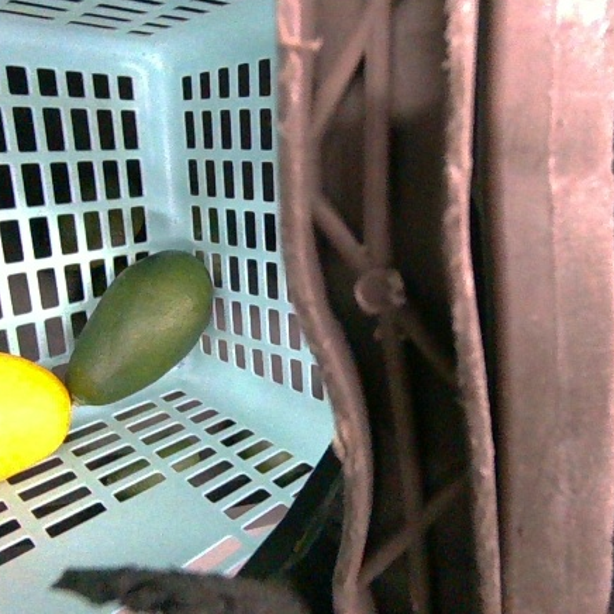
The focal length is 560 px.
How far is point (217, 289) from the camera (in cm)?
33.6
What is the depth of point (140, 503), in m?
0.255
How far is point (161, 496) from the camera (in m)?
0.261
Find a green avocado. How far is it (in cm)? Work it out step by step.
Position in the image: (148, 321)
Edges: (103, 296), (173, 366)
Size in the image = √((173 − 103)² + (366 − 296)²) = 99 px
Actual size ≈ 5.2 cm
Distance = focal length × actual size / size in the image = 560 × 5.2 / 99 = 29.4 cm
